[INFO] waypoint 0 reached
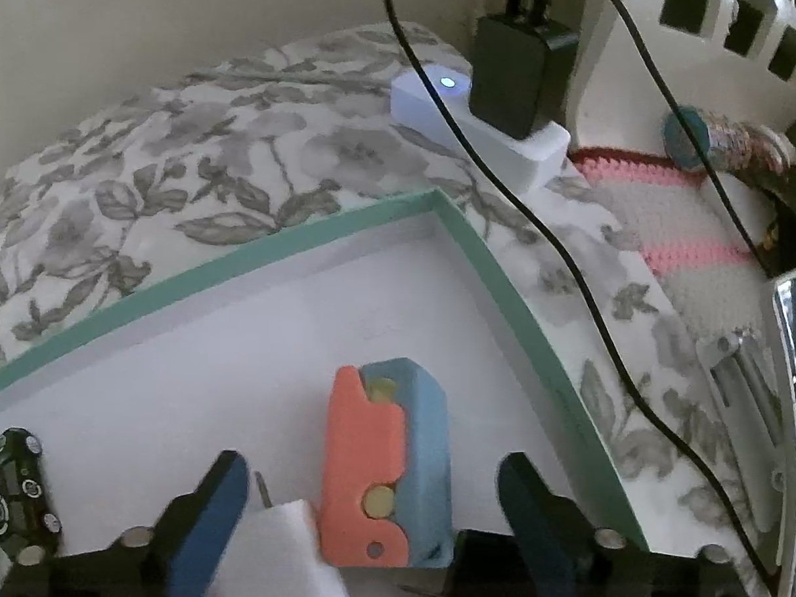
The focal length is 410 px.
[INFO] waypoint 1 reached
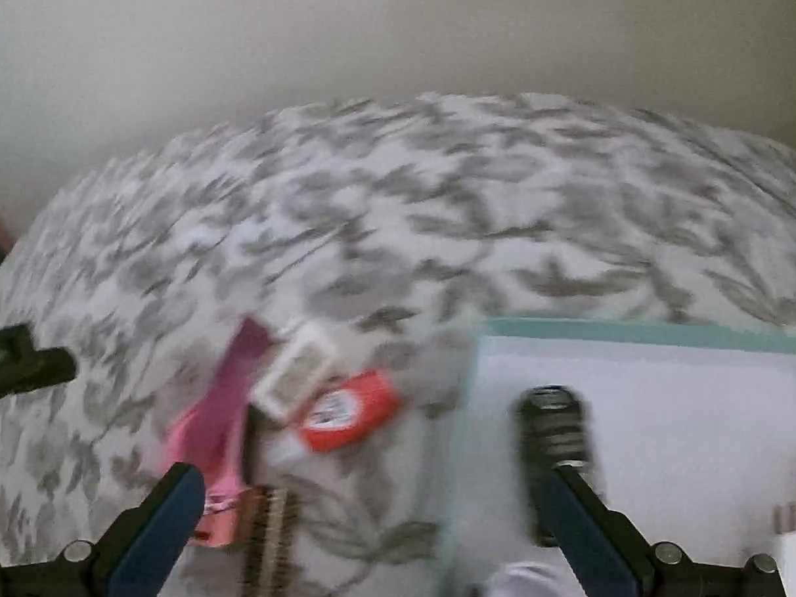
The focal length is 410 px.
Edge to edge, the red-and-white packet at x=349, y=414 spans 2.7 centimetres.
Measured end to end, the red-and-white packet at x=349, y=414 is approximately 7.1 centimetres.
